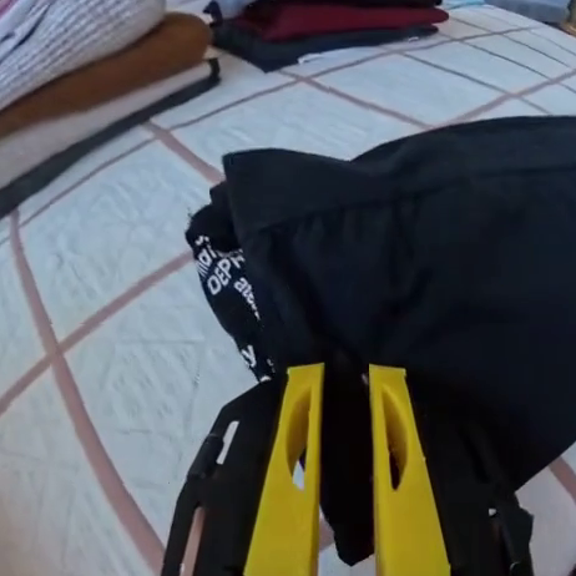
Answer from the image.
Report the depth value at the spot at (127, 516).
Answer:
Approximately 14.0 cm.
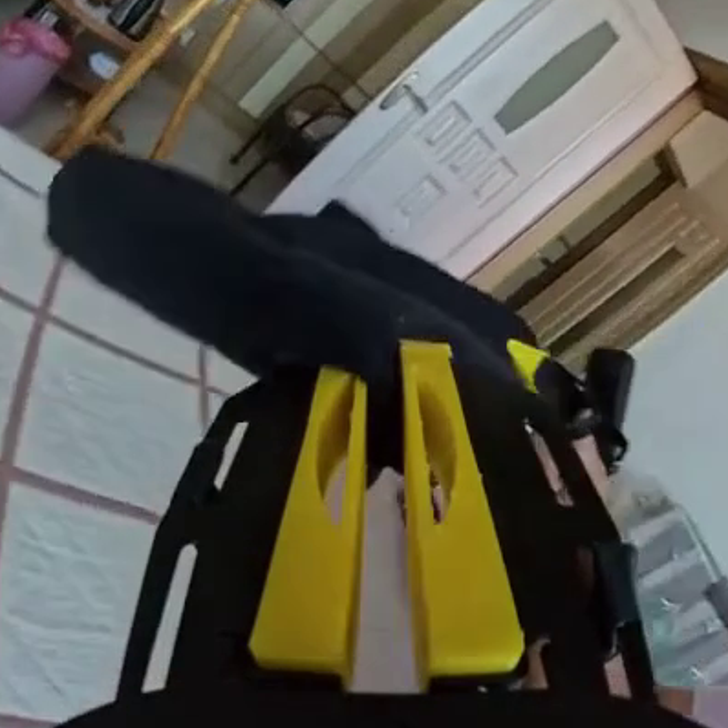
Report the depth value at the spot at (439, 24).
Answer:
Approximately 296.3 cm.
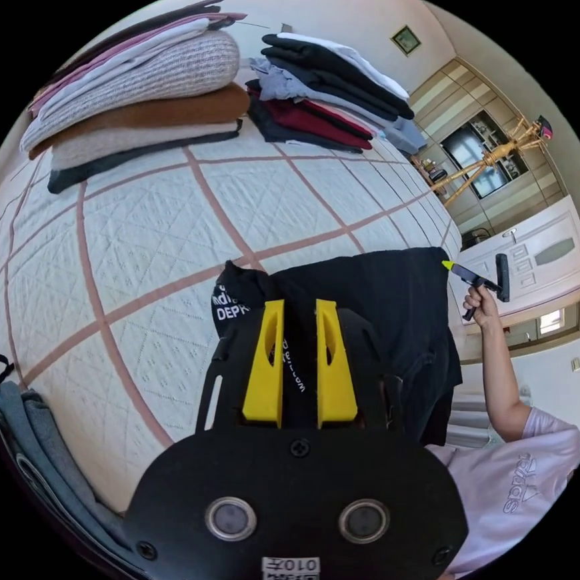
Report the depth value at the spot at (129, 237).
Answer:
Approximately 16.7 cm.
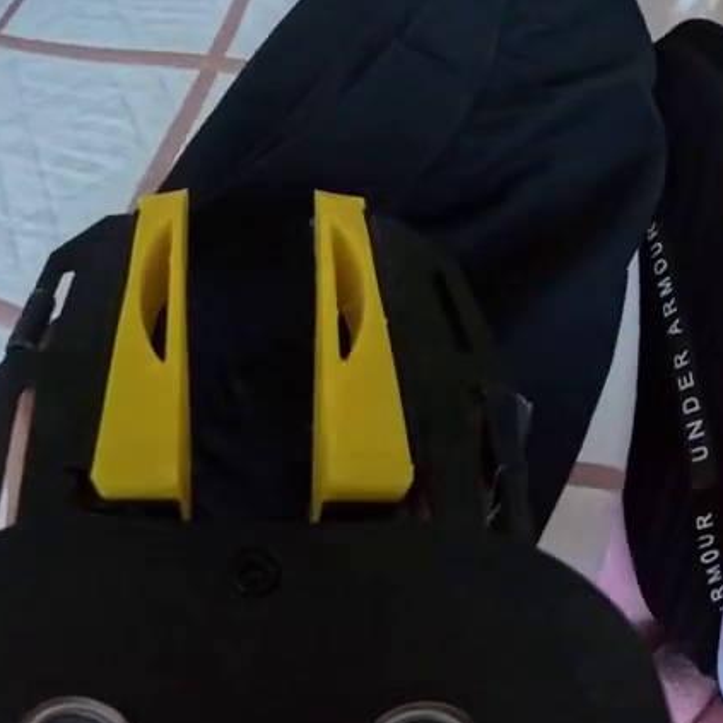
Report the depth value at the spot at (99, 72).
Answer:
Approximately 22.5 cm.
